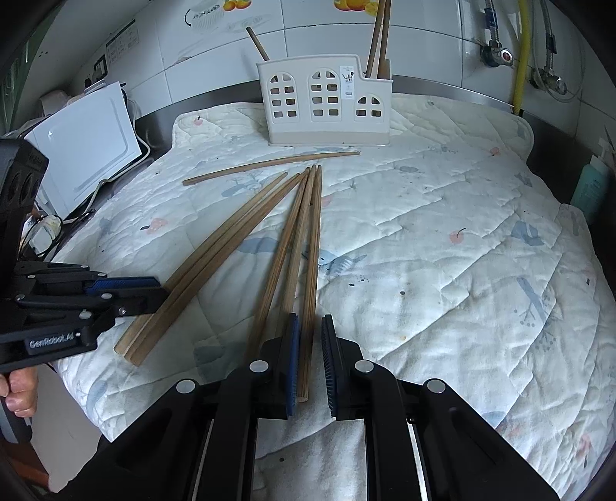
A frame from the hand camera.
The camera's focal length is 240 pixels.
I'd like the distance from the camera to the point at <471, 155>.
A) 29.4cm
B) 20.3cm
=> A
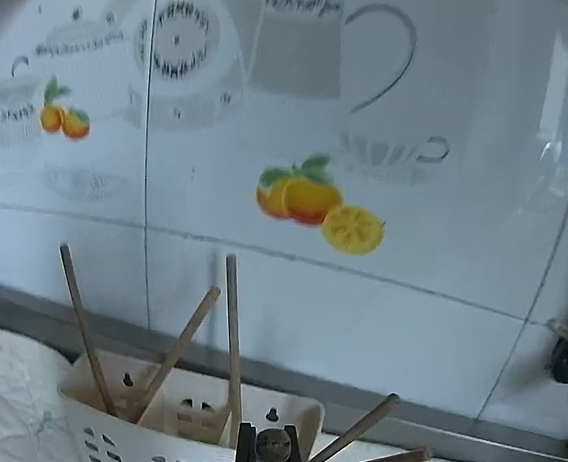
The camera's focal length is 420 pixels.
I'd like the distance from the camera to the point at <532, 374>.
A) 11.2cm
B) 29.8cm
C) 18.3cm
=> B
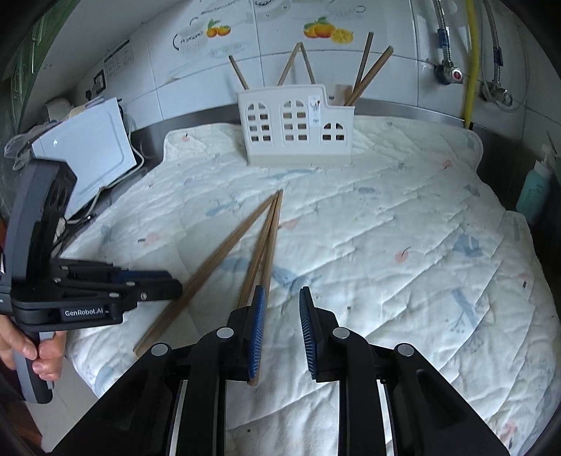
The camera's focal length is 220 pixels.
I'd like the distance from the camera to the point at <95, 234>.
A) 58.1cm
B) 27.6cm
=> B
